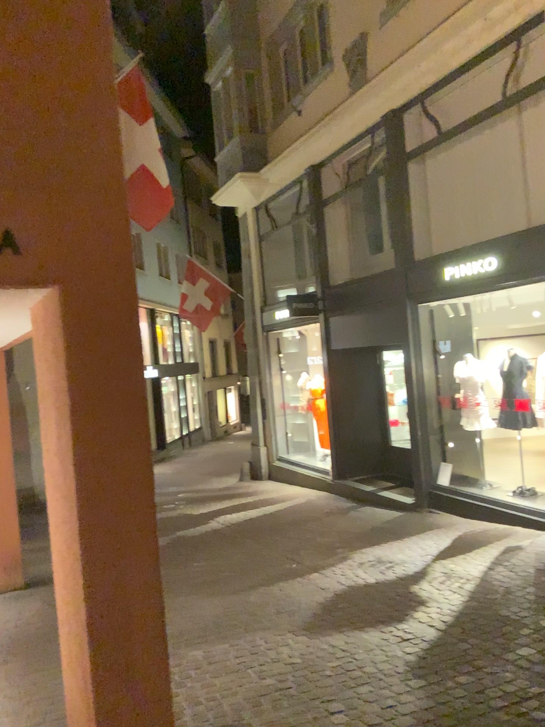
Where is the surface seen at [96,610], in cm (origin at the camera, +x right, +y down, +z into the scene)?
(-64, 93, 220)

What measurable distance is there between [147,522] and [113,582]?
0.24 metres

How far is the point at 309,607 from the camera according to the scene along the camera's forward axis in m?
4.73

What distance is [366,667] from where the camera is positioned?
11.9 ft

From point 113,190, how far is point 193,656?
126 inches

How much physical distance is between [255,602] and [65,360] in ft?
11.2

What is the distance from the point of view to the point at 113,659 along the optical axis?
7.33 ft

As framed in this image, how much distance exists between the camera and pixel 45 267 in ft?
7.17

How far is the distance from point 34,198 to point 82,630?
160 centimetres

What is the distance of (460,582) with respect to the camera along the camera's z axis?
4.91m

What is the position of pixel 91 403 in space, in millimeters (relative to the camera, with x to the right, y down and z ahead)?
(-673, 178, 2254)

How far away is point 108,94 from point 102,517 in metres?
1.60

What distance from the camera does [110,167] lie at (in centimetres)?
231

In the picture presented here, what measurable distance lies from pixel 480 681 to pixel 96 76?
356 centimetres

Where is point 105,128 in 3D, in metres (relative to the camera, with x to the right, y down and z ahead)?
(-0.63, -0.87, 2.30)

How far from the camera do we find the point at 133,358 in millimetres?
2324

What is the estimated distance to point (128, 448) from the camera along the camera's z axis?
228 centimetres

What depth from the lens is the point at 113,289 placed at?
2.28m
